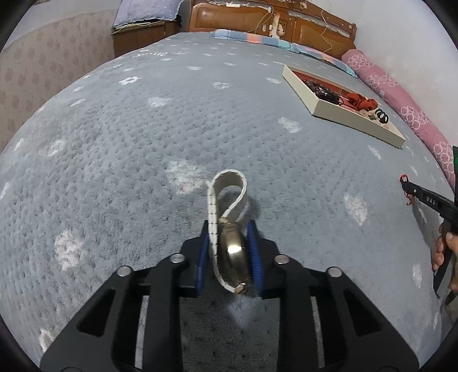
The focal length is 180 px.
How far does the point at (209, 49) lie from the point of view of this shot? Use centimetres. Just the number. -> 61.2
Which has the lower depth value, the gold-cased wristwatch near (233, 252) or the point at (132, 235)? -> gold-cased wristwatch near (233, 252)
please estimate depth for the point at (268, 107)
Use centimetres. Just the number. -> 27.0
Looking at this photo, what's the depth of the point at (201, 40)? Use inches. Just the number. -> 32.9
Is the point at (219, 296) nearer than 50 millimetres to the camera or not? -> No
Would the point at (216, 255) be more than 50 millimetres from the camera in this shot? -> Yes
